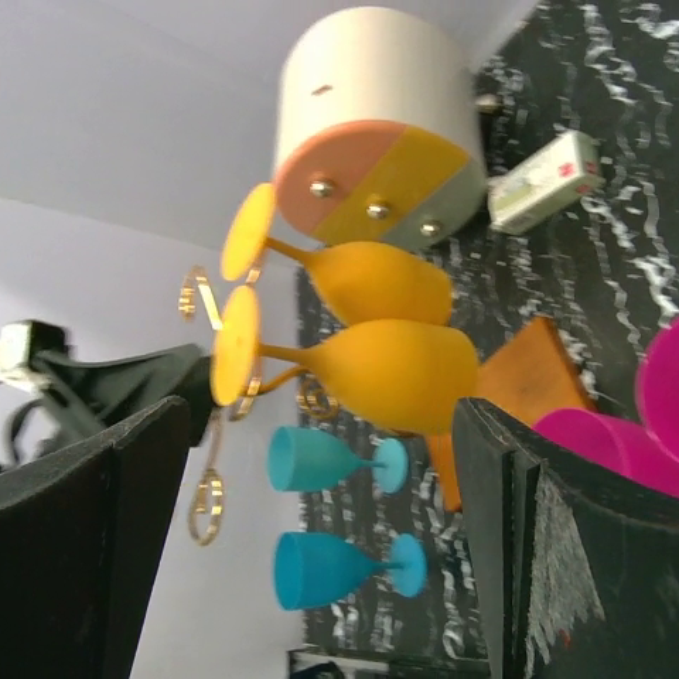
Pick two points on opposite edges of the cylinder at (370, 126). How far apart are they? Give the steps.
Actual size ≈ 21.9 cm
Edges: (279, 120), (478, 134)
Size in pixels = √((478 − 279)² + (134 − 120)²) = 199 px
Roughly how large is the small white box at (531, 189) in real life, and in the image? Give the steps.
Actual size ≈ 12.0 cm
Edges: (490, 214), (596, 151)
Size in pixels = √((596 − 490)² + (214 − 151)²) = 123 px
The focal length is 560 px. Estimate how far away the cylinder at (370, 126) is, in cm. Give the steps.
Distance = focal length × actual size / size in pixels = 560 × 21.9 / 199 = 61.6 cm
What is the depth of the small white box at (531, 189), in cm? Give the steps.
Distance = focal length × actual size / size in pixels = 560 × 12.0 / 123 = 54.6 cm
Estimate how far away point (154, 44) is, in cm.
72.6
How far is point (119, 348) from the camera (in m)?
0.95
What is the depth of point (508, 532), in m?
0.10
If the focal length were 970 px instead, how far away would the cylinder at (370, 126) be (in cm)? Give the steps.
Distance = focal length × actual size / size in pixels = 970 × 21.9 / 199 = 106.7 cm
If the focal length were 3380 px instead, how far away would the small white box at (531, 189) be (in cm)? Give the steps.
Distance = focal length × actual size / size in pixels = 3380 × 12.0 / 123 = 329.8 cm
